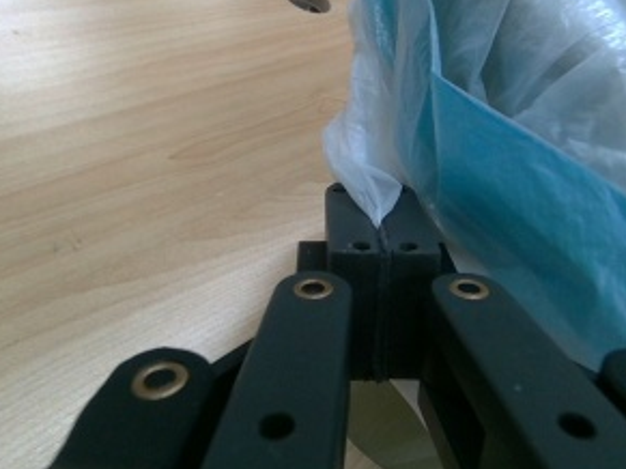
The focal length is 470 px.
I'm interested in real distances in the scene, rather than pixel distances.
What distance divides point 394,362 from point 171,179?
0.217m

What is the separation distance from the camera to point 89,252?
236 mm

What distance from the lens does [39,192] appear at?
0.246 meters

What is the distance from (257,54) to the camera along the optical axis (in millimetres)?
373

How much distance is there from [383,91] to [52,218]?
19.4cm

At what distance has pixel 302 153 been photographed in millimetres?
324

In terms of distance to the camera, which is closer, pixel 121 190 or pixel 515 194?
pixel 515 194

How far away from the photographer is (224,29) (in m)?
0.380

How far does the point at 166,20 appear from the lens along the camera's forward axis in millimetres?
363

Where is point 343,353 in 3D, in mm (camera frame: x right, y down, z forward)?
(4, 16, 63)

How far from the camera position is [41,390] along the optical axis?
0.196 metres

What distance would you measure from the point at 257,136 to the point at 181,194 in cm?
7.4

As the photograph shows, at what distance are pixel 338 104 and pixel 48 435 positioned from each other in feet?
0.939

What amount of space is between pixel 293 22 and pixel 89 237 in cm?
28.0

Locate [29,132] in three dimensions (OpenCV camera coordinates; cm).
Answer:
(-15.7, -5.7, 26.5)

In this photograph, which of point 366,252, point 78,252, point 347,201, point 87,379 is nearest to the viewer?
point 366,252

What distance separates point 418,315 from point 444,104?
4.9 centimetres

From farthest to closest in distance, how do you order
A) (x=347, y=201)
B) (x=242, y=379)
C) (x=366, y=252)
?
(x=347, y=201)
(x=366, y=252)
(x=242, y=379)

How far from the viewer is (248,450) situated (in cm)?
4.9

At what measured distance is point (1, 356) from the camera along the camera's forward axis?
198 mm

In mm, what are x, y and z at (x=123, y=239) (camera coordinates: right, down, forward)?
(-97, 3, 245)

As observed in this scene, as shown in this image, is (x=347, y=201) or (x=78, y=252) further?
(x=78, y=252)

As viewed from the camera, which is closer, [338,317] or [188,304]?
[338,317]
